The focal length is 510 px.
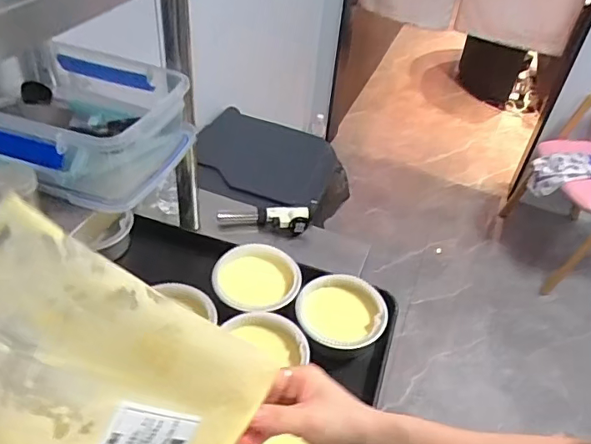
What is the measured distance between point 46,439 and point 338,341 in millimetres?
526

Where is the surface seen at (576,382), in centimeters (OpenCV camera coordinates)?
(89.3, 51.0, 157.6)

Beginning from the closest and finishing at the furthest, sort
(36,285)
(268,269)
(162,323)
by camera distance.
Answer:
(36,285) → (162,323) → (268,269)

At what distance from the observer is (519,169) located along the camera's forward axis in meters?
2.160

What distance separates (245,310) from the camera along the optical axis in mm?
752

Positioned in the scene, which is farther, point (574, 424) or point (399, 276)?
point (399, 276)

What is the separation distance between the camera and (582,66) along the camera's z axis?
205.0 cm

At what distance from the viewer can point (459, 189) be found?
2268mm

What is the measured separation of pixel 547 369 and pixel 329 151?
3.333 feet

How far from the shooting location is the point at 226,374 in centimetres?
33.5

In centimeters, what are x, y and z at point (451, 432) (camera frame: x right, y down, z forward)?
(13.1, 17.6, 42.0)

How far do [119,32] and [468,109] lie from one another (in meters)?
2.428

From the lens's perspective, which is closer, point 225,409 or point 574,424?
point 225,409

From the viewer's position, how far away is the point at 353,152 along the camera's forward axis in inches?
90.70

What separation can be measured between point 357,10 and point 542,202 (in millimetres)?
1150

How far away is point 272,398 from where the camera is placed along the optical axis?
43.3 cm

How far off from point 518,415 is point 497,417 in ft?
0.235

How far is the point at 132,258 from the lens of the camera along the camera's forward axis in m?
0.862

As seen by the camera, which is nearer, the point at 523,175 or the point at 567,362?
the point at 567,362

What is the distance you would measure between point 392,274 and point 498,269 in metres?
0.466

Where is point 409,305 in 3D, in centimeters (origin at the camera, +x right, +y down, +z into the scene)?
(40.6, 29.4, 178.2)

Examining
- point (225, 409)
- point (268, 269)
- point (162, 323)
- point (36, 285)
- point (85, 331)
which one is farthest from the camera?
point (268, 269)

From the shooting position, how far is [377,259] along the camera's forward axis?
1901 mm
